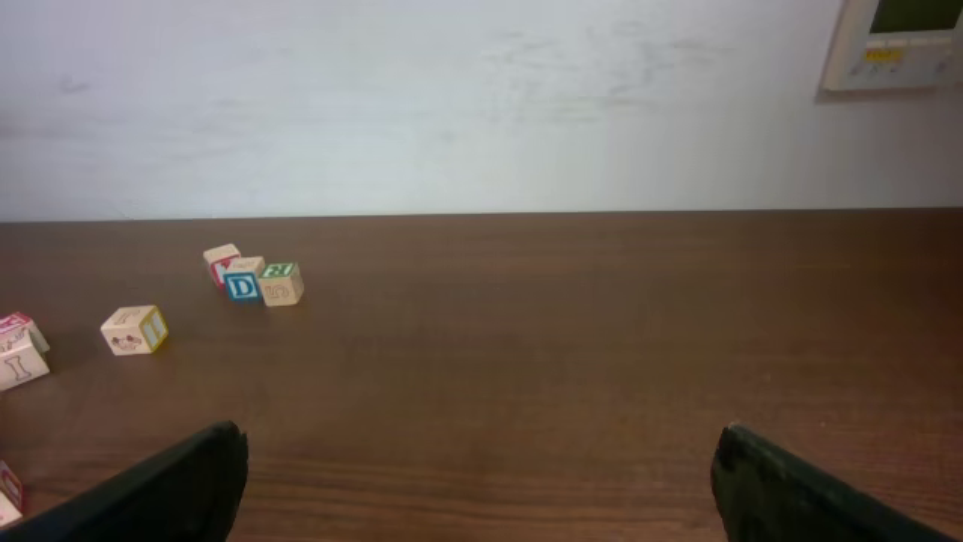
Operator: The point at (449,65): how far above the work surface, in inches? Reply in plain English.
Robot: Relative to the work surface, the height of the point at (449,65) is 7.0 inches.
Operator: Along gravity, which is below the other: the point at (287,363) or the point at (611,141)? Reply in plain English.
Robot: The one that's lower is the point at (287,363).
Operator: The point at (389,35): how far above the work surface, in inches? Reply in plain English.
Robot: Relative to the work surface, the height of the point at (389,35) is 8.3 inches.
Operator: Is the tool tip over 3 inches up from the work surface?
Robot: Yes.
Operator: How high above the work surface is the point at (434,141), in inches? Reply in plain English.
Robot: The point at (434,141) is 3.6 inches above the work surface.
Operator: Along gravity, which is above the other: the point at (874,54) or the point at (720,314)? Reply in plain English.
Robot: Of the point at (874,54) and the point at (720,314), the point at (874,54) is higher.
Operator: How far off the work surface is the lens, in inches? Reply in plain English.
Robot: The lens's height over the work surface is 9.6 inches.
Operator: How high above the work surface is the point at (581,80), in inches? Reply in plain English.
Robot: The point at (581,80) is 6.1 inches above the work surface.
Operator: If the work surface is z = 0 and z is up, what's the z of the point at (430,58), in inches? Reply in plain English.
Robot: The point at (430,58) is 7.3 inches above the work surface.
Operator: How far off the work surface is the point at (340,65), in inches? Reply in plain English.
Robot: The point at (340,65) is 7.2 inches above the work surface.
